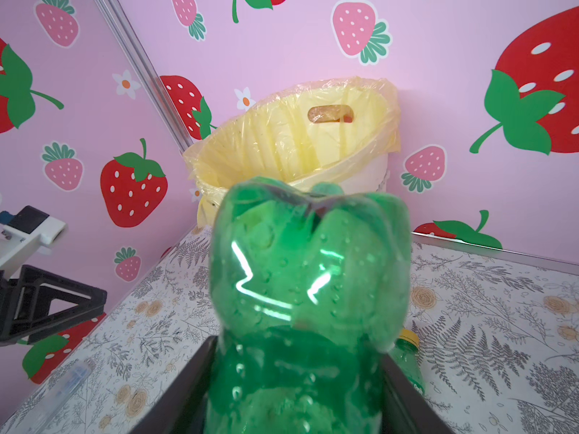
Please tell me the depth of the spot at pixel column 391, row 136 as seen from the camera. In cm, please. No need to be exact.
26
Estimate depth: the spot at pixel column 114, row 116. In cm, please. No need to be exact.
59
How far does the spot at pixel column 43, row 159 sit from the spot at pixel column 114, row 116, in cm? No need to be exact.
17
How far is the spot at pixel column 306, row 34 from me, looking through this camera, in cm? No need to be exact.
40
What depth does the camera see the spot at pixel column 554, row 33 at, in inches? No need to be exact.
10
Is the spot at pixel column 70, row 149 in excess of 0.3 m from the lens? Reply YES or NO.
YES
